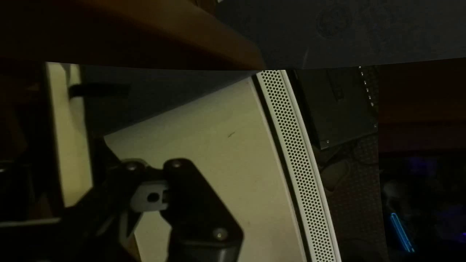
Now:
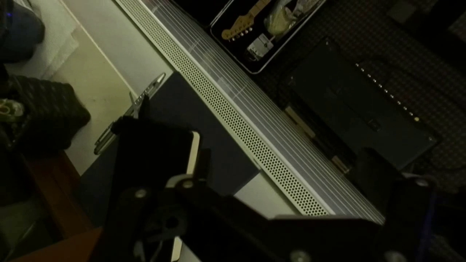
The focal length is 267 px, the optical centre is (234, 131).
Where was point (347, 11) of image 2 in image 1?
out of view
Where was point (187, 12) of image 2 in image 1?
out of view
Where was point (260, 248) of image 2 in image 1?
on the gripper
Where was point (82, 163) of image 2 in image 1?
out of view
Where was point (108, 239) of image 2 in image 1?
on the gripper
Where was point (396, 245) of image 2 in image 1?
on the gripper
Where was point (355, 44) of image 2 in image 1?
out of view
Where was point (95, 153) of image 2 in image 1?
out of view
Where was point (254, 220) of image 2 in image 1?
on the gripper
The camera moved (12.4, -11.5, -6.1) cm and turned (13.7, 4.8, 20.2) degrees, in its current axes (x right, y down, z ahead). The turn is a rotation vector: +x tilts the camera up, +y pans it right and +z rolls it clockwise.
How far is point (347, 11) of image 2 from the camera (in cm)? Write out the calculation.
Same point in image 1: out of view, so can't triangulate
Estimated depth ≈ 125.3 cm
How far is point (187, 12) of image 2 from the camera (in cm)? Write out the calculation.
Same point in image 1: out of view, so can't triangulate
Estimated depth ≈ 120.1 cm
